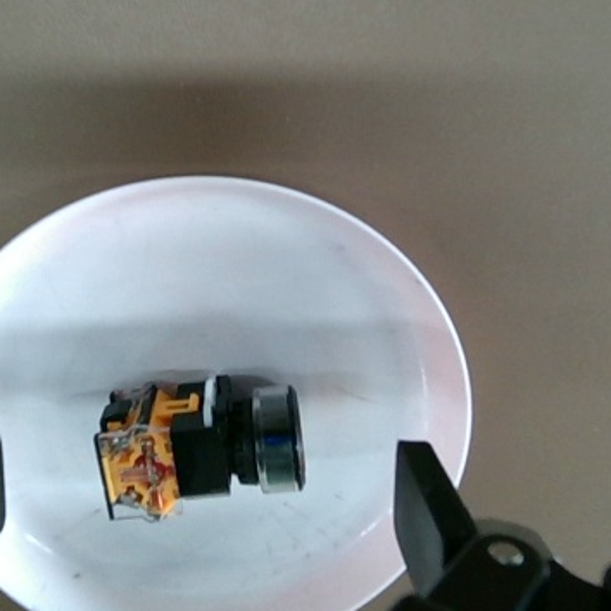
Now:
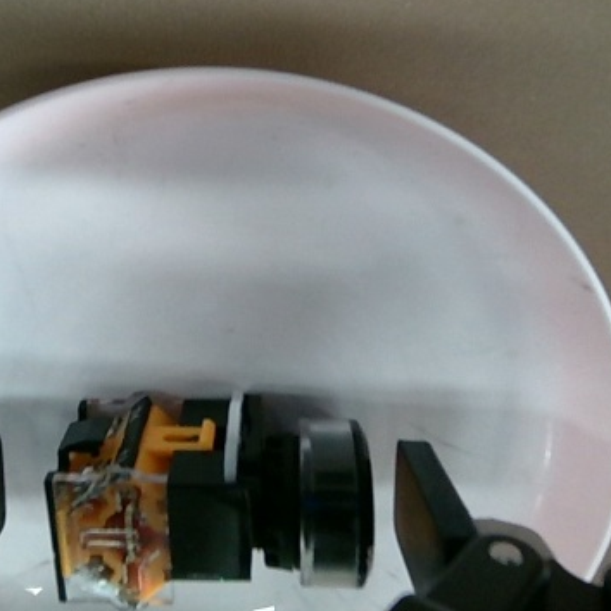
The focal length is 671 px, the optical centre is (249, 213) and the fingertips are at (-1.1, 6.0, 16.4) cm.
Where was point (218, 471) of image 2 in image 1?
[200, 421]
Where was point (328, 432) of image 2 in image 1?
[272, 394]
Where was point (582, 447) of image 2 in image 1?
[446, 390]
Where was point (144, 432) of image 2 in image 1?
[153, 405]
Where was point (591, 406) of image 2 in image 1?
[445, 363]
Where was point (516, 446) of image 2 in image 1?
[406, 394]
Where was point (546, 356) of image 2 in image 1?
[412, 332]
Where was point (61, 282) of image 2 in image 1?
[91, 314]
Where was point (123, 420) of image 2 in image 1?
[139, 401]
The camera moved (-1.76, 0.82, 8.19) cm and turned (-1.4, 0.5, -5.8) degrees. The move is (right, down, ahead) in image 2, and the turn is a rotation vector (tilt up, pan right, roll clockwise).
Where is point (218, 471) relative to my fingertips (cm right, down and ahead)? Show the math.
Match in image 1: (200, 421)
Lens distortion: small
With the camera's turn undone = (200, 421) rotated by (1.4, -0.5, 5.8) degrees = (175, 397)
Disparity in y = 397 − 471 = -74 px
Pixels from centre = 397 − 213 = 184 px
Depth = (focal length × move down − pixels from centre × move ahead) / disparity = (671 × 0.82 − 184 × 8.19) / (-74) = (550.22 − 1506.96) / (-74) = -956.74 / (-74) = 12.9 cm
Right of the camera = (x − centre x) × depth / focal length = (218 − 249) × 12.9 / 671 = -0.6 cm
Down from the camera = (y − centre y) × depth / focal length = (471 − 213) × 12.9 / 671 = 5.0 cm
From the fingertips = (right, down, depth) − fingertips = (-0.6, 5.0, 12.9) − (-1.1, 6.0, 16.4) = (0.5, -1.0, -3.5) cm
Between the fingers? maybe
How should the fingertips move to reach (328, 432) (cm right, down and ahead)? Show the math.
Match in image 1: (272, 394)
Lens distortion: small
With the camera's turn undone = (272, 394) rotated by (1.4, -0.5, 5.8) degrees = (249, 378)
Disparity in x = 249 − 328 = -79 px
Pixels from centre = 249 − 249 = 0 px
Depth = (focal length × move right − pixels from centre × move ahead) / disparity = (671 × (-1.76) − 0 × 8.19) / (-79) = (-1180.96 − 0) / (-79) = -1180.96 / (-79) = 14.9 cm
Right of the camera = (x − centre x) × depth / focal length = (328 − 249) × 14.9 / 671 = 1.8 cm
Down from the camera = (y − centre y) × depth / focal length = (432 − 213) × 14.9 / 671 = 4.9 cm
From the fingertips = (right, down, depth) − fingertips = (1.8, 4.9, 14.9) − (-1.1, 6.0, 16.4) = (2.9, -1.1, -1.5) cm
Between the fingers? maybe
